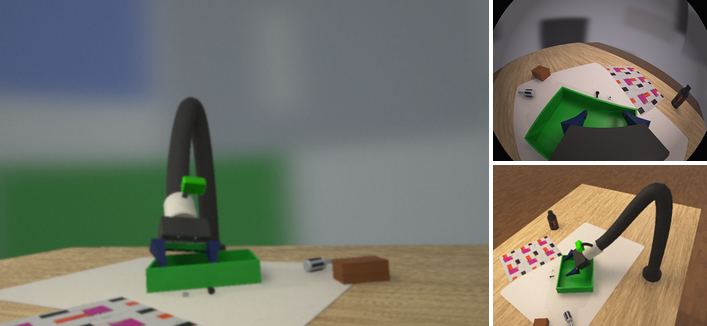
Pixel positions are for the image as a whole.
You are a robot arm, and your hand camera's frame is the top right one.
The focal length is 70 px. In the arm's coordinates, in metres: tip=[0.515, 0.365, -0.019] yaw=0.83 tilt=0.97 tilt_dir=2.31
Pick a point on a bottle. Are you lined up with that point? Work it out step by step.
Bottle: at (679, 96)
Where the gripper would land if lowered vertically: (603, 116)
Offset right in the picture ≈ 0.357 m
Offset up in the picture ≈ 0.032 m
Picture right, in the arm's axes = (cos(yaw), sin(yaw)) = (cos(0.83), sin(0.83)) = (0.675, 0.738)
Picture up, in the arm's axes = (-sin(yaw), cos(yaw)) = (-0.738, 0.675)
Move = offset right × picture right + offset up × picture up = 0.357 × (0.675, 0.738) + 0.032 × (-0.738, 0.675) = (0.217, 0.285) m
Target = tip + move = (0.515, 0.365) + (0.217, 0.285) = (0.732, 0.650) m
Length of the move = √(0.217² + 0.285²) = 0.358 m
Lined up (within 0.02 m)? 0.358 ≥ 0.02, so no
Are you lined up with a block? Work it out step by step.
Block: at (541, 72)
Where the gripper would land if lowered vertically: (603, 116)
Offset right in the picture ≈ -0.241 m
Offset up in the picture ≈ 0.103 m
Picture right, in the arm's axes = (cos(yaw), sin(yaw)) = (cos(0.83), sin(0.83)) = (0.675, 0.738)
Picture up, in the arm's axes = (-sin(yaw), cos(yaw)) = (-0.738, 0.675)
Move = offset right × picture right + offset up × picture up = -0.241 × (0.675, 0.738) + 0.103 × (-0.738, 0.675) = (-0.239, -0.108) m
Target = tip + move = (0.515, 0.365) + (-0.239, -0.108) = (0.276, 0.257) m
Length of the move = √((-0.239)² + (-0.108)²) = 0.262 m
Lined up (within 0.02 m)? 0.262 ≥ 0.02, so no
